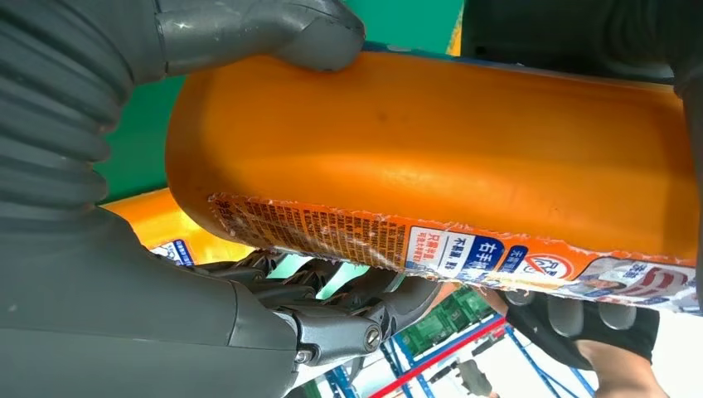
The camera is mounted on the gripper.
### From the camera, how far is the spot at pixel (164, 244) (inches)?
11.5 inches

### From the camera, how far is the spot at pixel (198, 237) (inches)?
12.1 inches

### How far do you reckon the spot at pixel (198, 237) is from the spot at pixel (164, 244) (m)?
0.027 meters

